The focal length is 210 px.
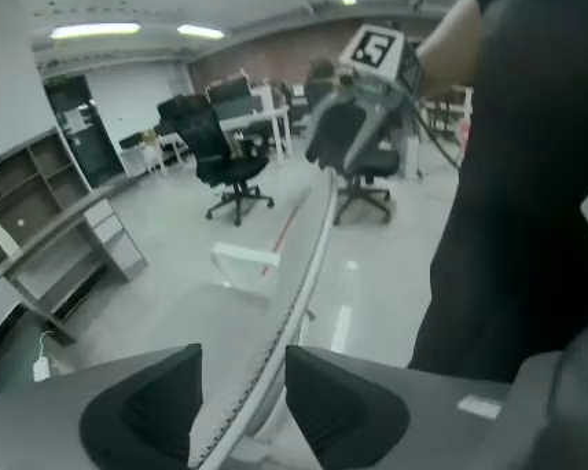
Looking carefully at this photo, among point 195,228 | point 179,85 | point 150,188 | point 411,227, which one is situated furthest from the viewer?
point 179,85

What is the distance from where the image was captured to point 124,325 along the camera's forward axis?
994 millimetres

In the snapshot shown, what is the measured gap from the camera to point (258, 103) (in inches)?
95.96

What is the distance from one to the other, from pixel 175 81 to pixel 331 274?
6.276 m

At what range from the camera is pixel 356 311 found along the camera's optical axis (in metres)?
1.079

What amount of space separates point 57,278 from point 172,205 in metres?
1.609

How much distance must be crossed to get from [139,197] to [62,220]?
243.4cm

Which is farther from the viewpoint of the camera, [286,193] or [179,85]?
[179,85]

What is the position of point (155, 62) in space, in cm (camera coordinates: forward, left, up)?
(363.6, 316.4, 450.3)

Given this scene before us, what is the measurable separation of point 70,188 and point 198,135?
118.9 centimetres

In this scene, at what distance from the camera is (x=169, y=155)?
4.046 metres

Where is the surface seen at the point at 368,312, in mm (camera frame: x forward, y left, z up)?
(1066, -407, -401)

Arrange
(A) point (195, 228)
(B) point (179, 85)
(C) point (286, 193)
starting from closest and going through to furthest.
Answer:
1. (A) point (195, 228)
2. (C) point (286, 193)
3. (B) point (179, 85)

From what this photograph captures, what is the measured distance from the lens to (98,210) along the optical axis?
1023 mm

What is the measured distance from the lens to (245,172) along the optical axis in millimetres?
1632

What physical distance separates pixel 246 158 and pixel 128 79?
4.410 meters

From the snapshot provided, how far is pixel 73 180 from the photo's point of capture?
3.451 ft

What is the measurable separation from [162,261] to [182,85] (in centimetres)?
569.5

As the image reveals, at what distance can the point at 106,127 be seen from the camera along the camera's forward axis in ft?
9.661

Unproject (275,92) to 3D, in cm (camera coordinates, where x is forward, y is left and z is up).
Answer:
(248.8, 16.8, 189.0)

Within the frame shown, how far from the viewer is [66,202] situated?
3.319 feet

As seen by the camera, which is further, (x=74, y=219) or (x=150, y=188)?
(x=150, y=188)

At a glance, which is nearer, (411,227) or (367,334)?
(367,334)
